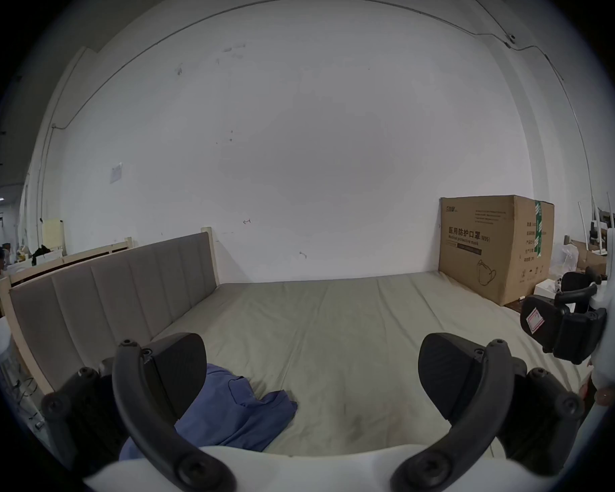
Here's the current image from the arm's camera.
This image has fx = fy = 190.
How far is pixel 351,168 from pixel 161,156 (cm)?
136.7
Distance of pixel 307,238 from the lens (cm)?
113.6
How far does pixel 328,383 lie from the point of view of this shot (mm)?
394
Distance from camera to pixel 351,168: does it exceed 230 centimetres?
No.
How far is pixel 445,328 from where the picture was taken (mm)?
518
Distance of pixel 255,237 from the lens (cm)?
114.8
